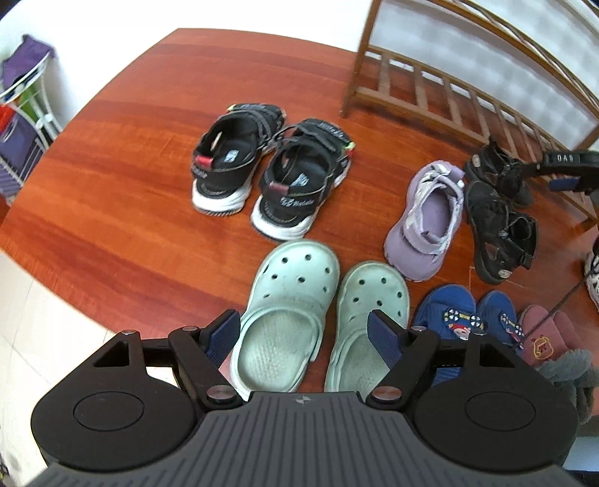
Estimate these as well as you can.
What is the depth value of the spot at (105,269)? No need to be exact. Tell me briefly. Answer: From where the picture was taken, the spot at (105,269) is about 0.28 m away.
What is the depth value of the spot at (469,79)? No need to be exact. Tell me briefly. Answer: From where the picture was taken, the spot at (469,79) is about 0.51 m away.
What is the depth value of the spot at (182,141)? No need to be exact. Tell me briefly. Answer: From where the picture was taken, the spot at (182,141) is about 0.38 m away.
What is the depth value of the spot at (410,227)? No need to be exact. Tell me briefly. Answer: From where the picture was taken, the spot at (410,227) is about 0.29 m away.
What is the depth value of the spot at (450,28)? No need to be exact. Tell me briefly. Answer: From where the picture was taken, the spot at (450,28) is about 0.42 m away.
